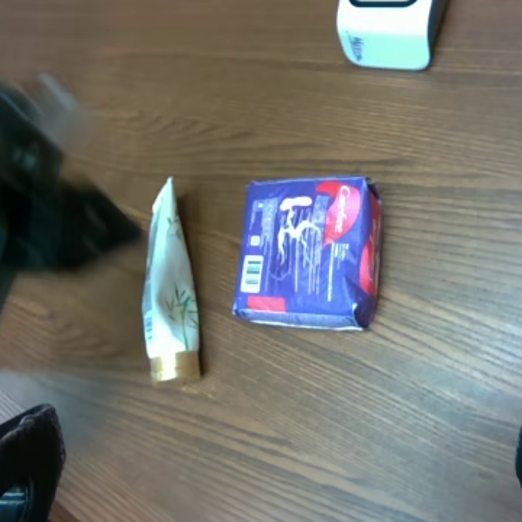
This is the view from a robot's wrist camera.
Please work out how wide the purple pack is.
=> Something like 4.8 inches.
